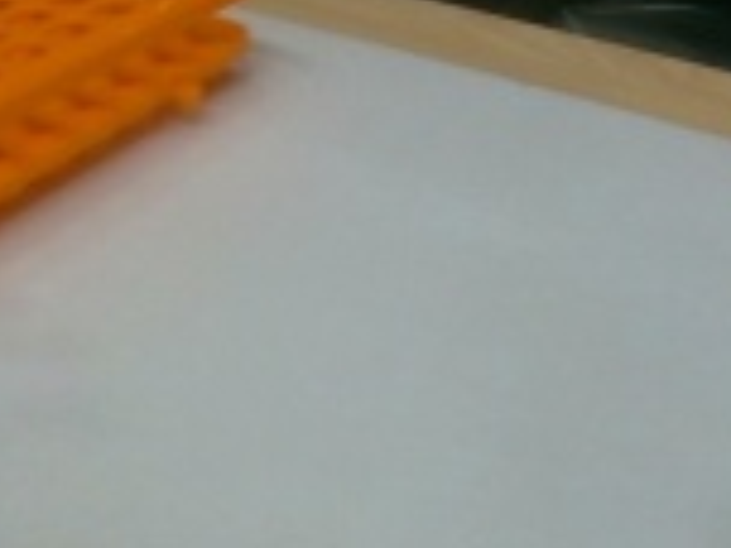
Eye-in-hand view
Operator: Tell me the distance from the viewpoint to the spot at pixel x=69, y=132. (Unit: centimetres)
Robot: Close to 38.0 centimetres.
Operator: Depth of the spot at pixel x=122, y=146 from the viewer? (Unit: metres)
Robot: Somewhere near 0.411 metres.
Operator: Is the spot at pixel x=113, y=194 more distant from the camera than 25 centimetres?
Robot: yes
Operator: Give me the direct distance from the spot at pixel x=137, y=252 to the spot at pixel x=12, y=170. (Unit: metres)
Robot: Around 0.053 metres.
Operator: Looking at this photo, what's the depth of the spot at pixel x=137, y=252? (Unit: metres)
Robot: That's 0.354 metres.
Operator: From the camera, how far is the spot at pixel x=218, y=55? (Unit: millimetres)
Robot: 432 millimetres.
